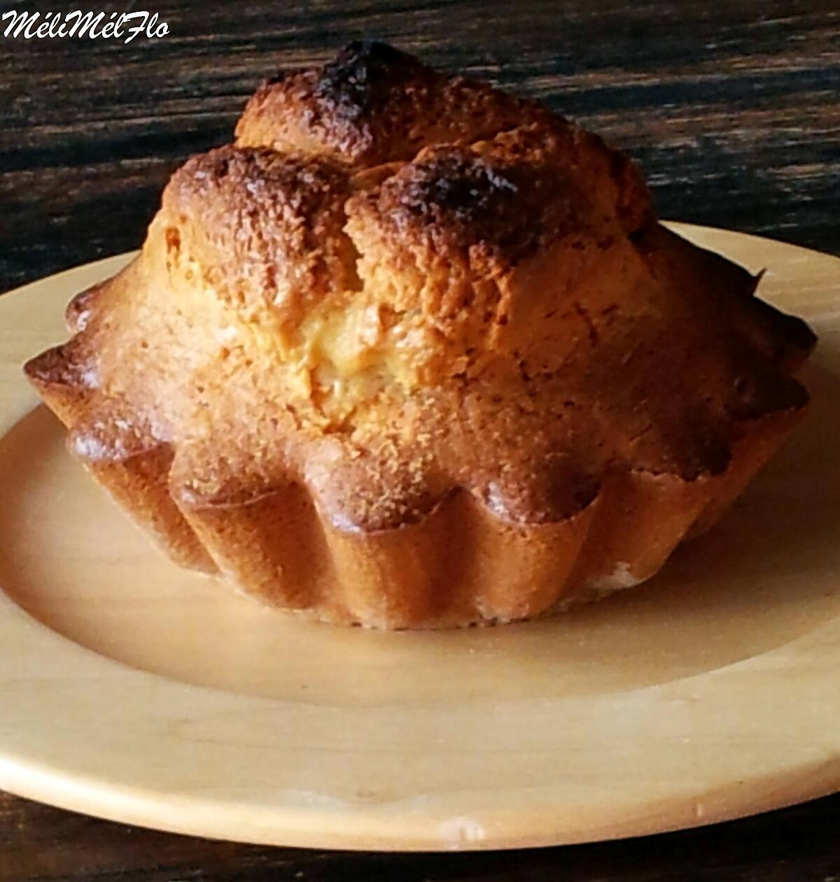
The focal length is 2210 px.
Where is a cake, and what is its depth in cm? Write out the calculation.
Pixel: (423, 360)
Endpoints: (26, 365), (803, 392)
Size in pixels = √((803 − 26)² + (392 − 365)²) = 777 px
Actual size ≈ 16.5 cm
Distance = focal length × actual size / size in pixels = 2210 × 16.5 / 777 = 46.9 cm
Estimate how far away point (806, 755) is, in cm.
41.6
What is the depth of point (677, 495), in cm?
46.7
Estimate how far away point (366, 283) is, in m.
0.459
